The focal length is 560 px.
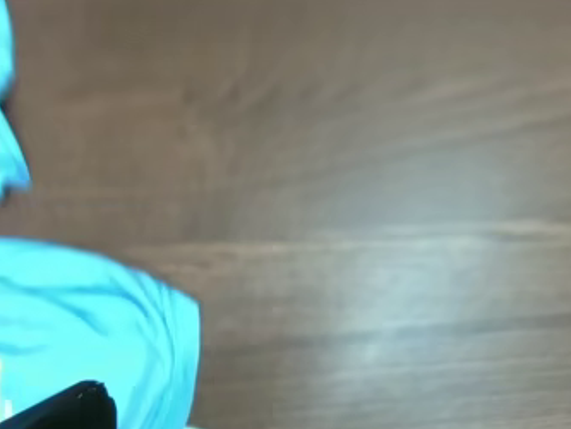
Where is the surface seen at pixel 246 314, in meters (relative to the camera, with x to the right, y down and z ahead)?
(-0.025, 0.069, 0.394)

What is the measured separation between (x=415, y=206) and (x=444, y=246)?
0.036 m

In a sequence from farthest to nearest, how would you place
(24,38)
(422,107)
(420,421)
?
(24,38)
(422,107)
(420,421)

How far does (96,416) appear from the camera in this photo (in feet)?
0.319

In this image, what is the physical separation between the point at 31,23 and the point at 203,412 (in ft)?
1.035

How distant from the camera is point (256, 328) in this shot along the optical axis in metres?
0.391

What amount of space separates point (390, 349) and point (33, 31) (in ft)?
1.162

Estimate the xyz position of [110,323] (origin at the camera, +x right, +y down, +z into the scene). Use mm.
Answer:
(-113, 72, 393)

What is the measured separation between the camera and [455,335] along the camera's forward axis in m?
0.379

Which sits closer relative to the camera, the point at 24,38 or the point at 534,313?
the point at 534,313

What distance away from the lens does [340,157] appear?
41.6cm

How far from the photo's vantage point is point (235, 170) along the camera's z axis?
0.418m

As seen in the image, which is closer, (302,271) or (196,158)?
(302,271)

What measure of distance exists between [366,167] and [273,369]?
0.158 m

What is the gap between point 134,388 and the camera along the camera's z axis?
1.253 feet

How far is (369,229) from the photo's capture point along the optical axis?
1.316 ft

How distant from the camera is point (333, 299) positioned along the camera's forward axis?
15.40 inches

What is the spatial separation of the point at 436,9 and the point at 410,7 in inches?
0.84

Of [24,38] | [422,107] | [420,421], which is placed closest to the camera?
[420,421]

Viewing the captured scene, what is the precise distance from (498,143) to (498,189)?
38 mm

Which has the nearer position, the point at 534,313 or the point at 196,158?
the point at 534,313

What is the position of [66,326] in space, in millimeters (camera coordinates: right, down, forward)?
(-142, 74, 397)

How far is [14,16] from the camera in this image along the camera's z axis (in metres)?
0.460
